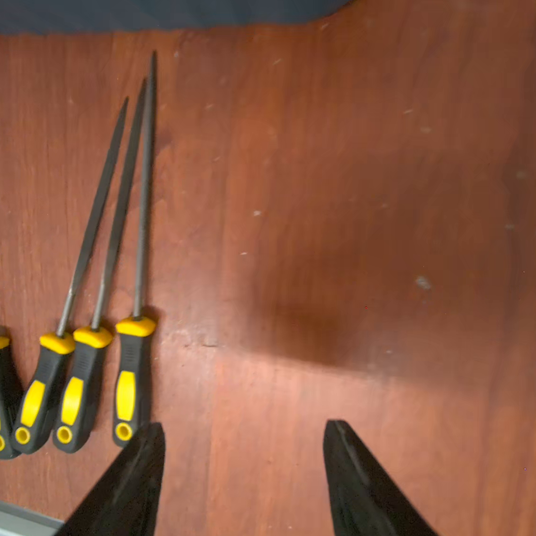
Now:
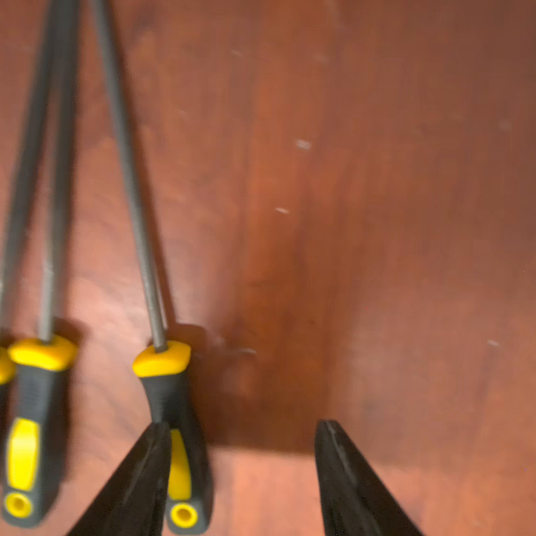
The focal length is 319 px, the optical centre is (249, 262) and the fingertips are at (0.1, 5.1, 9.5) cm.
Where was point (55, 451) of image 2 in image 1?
[91, 401]
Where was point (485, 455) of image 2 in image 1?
[390, 439]
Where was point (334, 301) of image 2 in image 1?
[278, 315]
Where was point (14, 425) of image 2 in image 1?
[70, 382]
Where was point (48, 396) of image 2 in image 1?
[91, 364]
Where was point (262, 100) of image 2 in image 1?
[231, 186]
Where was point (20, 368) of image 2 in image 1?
[78, 345]
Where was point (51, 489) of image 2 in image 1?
[84, 427]
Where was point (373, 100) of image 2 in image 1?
[298, 188]
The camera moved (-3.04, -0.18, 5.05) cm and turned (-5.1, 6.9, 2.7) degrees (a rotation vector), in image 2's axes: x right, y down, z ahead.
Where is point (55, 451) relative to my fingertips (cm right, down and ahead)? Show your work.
Same point in image 1: (91, 401)
Lens distortion: small
Corrected for the turn = (91, 401) rotated by (5.1, -6.9, -2.7) degrees = (53, 385)
Shift in y = 385 - 451 = -66 px
Pixels from centre = 385 - 262 = 123 px
Depth = (focal length · move down - pixels from centre · move ahead) / shift = (319 · (-0.18) - 123 · 5.05) / (-66) = (-57.42 - 621.15) / (-66) = -678.57 / (-66) = 10.3 cm
Right of the camera ≈ -6.3 cm
Down from the camera ≈ 5.7 cm
Offset = (right, down, depth) - fingertips = (-6.3, 5.7, 10.3) - (0.1, 5.1, 9.5) = (-6.4, 0.6, 0.8) cm
Would closing now pinch that exact spot? no
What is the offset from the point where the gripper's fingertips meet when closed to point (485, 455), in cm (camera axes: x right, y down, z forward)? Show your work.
Same point in image 1: (390, 439)
Lens distortion: small
Corrected for the turn = (390, 439) rotated by (5.1, -6.9, -2.7) degrees = (348, 391)
Shift in x = 348 - 485 = -137 px
Pixels from centre = 348 - 249 = 99 px
Depth = (focal length · move right - pixels from centre · move ahead) / shift = (319 · (-3.04) - 99 · 5.05) / (-137) = (-969.76 - 499.95) / (-137) = -1469.71 / (-137) = 10.7 cm
Right of the camera ≈ 8.0 cm
Down from the camera ≈ 6.1 cm
Offset = (right, down, depth) - fingertips = (8.0, 6.1, 10.7) - (0.1, 5.1, 9.5) = (7.9, 1.0, 1.2) cm
Would closing now pinch that exact spot? no
